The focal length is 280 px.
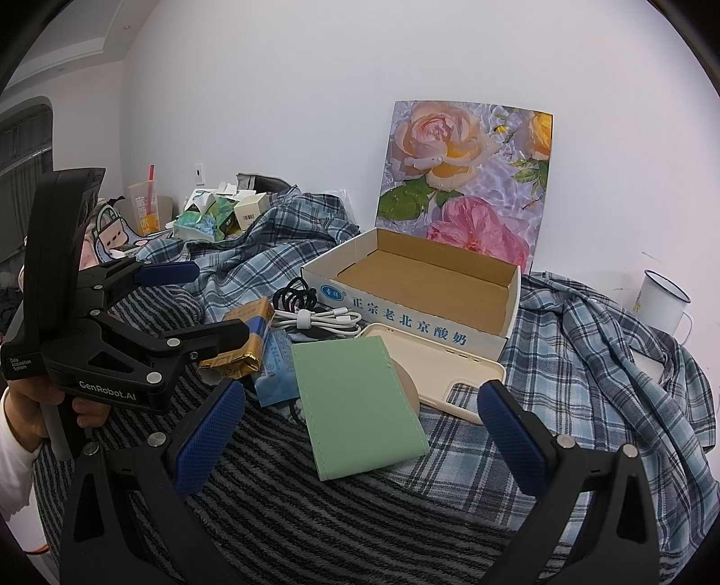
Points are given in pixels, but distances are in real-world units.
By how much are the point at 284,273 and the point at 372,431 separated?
296 mm

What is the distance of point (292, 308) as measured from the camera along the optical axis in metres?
0.289

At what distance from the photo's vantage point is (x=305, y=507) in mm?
119

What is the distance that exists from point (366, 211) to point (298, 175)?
0.218m

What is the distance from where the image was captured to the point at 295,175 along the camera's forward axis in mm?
647

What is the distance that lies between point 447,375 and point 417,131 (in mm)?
421

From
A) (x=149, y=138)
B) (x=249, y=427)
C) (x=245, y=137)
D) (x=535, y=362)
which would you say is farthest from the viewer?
(x=149, y=138)

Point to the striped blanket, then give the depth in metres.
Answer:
[293,509], 0.117 metres

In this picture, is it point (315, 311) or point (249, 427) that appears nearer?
point (249, 427)

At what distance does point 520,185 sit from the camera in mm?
349

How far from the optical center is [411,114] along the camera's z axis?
0.421 metres

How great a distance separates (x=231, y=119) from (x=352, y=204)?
21.84 inches

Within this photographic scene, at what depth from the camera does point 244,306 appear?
0.250 m

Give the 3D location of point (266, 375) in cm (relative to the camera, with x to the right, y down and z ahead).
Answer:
(-6.8, 5.6, 19.1)

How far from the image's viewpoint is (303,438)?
162mm

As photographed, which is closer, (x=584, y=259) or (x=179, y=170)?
(x=584, y=259)

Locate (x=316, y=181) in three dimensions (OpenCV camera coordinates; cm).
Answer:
(-10.4, -28.8, 62.3)

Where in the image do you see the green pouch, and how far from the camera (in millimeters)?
(358, 405), 162 millimeters

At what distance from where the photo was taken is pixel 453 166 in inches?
15.96
